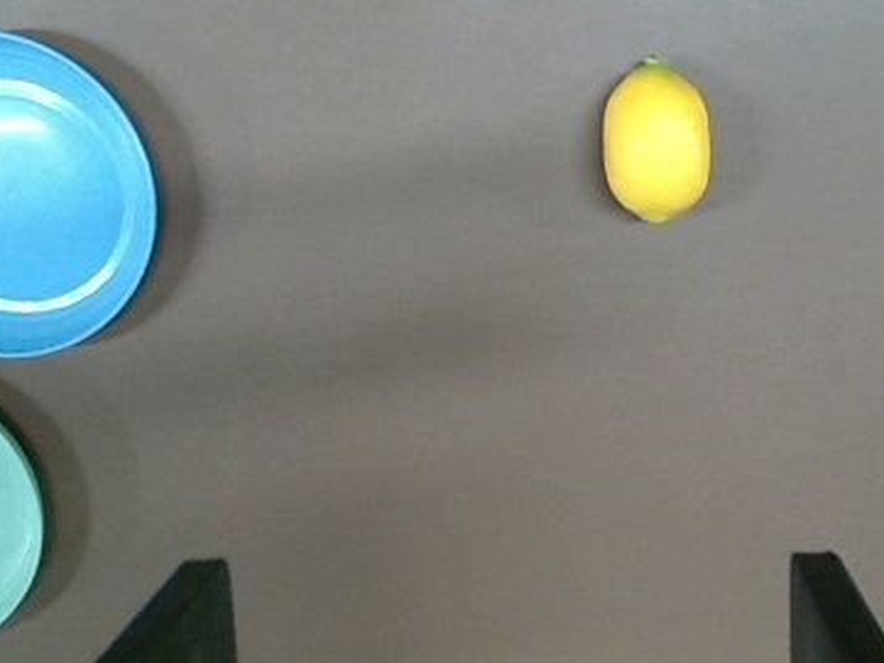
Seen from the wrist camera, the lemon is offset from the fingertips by six centimetres right.
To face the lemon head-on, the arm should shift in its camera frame up.
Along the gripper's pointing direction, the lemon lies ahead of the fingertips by thirty-five centimetres.
